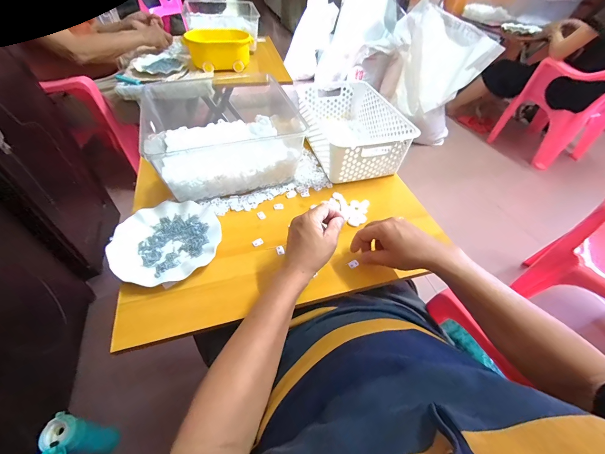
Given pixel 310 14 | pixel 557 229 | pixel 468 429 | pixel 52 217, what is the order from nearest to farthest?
pixel 468 429
pixel 52 217
pixel 557 229
pixel 310 14

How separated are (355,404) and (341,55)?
7.777 ft

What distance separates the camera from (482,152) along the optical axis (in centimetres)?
165.1

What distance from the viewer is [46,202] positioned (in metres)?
0.75

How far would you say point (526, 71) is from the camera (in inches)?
66.67

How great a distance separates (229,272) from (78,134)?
41.57 inches

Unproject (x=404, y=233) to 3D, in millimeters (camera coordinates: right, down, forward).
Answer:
(150, 10, 410)

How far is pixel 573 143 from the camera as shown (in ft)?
5.22

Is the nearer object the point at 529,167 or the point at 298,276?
the point at 298,276

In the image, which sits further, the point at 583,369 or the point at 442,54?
the point at 442,54

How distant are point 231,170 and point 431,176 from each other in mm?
1513

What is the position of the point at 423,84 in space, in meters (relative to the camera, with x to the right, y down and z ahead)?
(0.640, -0.756, 1.468)

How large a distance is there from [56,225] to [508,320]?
1049 millimetres

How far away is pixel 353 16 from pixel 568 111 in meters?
1.45

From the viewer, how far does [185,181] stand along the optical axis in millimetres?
521

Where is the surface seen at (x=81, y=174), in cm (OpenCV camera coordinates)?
(-76.7, -18.3, 96.1)

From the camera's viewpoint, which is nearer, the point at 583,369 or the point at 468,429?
the point at 468,429

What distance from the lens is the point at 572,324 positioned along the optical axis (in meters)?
1.04

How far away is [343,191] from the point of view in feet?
2.15

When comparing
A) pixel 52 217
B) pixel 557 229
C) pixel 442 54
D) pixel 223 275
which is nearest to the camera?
pixel 223 275

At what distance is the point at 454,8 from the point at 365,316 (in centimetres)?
234.2

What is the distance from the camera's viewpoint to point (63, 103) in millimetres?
1017

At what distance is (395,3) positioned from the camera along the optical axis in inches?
72.05
